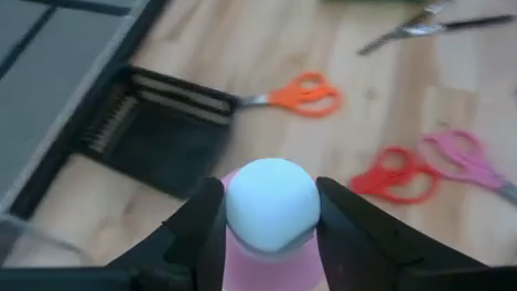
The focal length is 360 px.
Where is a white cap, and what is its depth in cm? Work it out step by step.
Pixel: (272, 192)
Edge pixels: (272, 159), (272, 252)
Apparent size = 252 - 159 = 93 px
Actual size ≈ 2.5 cm
Depth = focal length * actual size / apparent size = 360 * 2.5 / 93 = 9.7 cm
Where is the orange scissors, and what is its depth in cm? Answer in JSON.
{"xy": [309, 89], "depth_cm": 39.6}
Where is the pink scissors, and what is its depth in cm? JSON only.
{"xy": [465, 155], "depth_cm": 33.2}
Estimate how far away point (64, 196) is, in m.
0.380
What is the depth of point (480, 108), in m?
0.356
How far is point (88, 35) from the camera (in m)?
1.780
